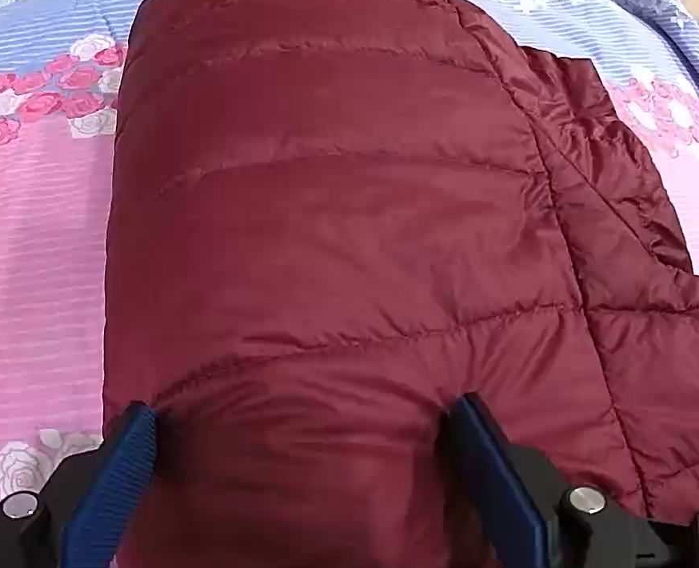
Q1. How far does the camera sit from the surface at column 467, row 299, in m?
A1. 0.127

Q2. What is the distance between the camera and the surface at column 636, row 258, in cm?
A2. 15.9

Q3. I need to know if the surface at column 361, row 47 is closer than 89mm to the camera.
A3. no

